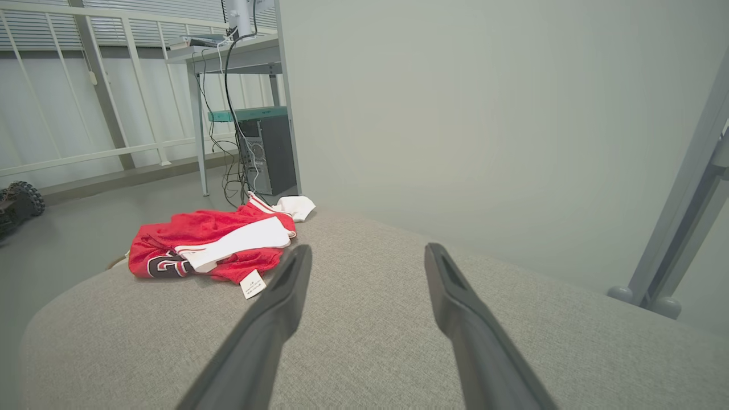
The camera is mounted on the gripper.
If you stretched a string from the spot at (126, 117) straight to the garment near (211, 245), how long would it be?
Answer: 205.3 cm
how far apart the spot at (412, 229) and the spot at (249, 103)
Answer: 213.7 cm
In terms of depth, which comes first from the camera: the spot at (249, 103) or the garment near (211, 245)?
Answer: The garment near (211, 245)
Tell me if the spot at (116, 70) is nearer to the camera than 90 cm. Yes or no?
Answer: No
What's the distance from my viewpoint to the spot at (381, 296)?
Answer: 30.0 cm
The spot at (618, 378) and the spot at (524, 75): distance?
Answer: 50.2 cm
